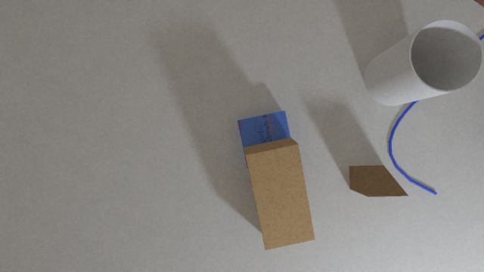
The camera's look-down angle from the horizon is 88 deg.
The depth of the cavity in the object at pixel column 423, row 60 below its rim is 11.3 centimeters.
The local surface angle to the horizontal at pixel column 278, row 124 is 0 deg.
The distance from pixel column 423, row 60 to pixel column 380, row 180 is 18.8 centimeters.
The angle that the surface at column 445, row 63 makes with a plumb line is 0 deg.
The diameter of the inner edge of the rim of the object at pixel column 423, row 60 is 8.1 centimeters.
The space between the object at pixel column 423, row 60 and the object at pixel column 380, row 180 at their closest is 9.2 centimeters.
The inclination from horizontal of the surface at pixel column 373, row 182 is 61 deg.
